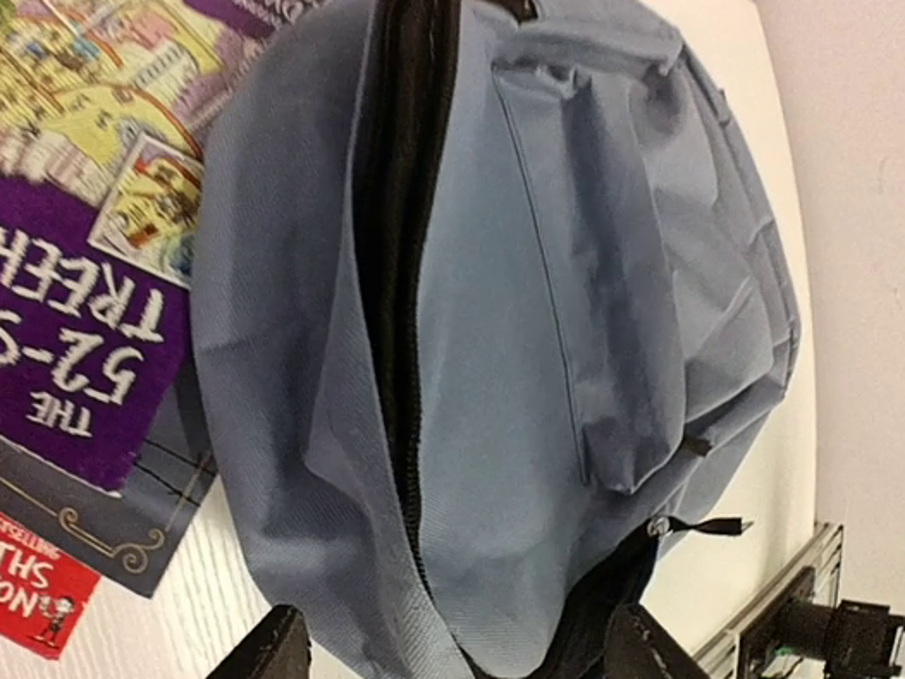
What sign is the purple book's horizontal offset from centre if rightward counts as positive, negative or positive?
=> negative
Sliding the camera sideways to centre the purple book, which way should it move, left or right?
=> left
